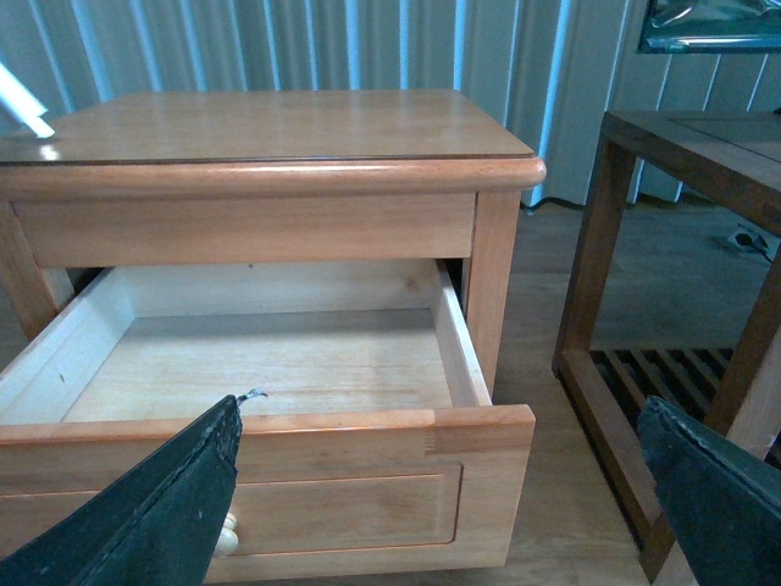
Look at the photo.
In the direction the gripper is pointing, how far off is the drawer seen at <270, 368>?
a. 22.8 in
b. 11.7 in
b
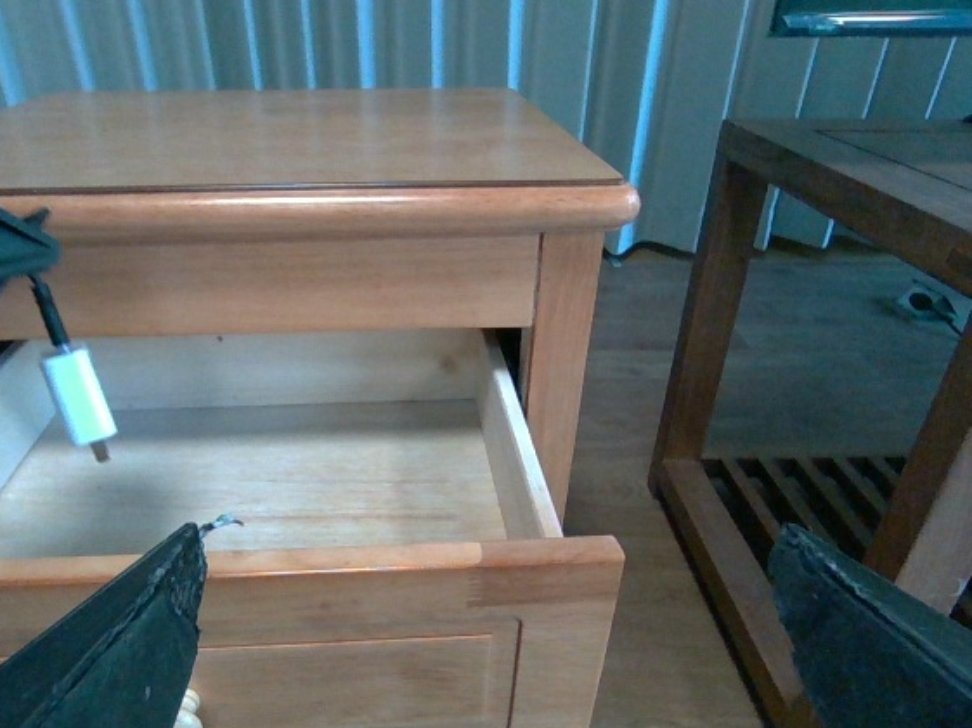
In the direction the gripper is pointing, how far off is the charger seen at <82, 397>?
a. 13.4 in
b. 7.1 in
b
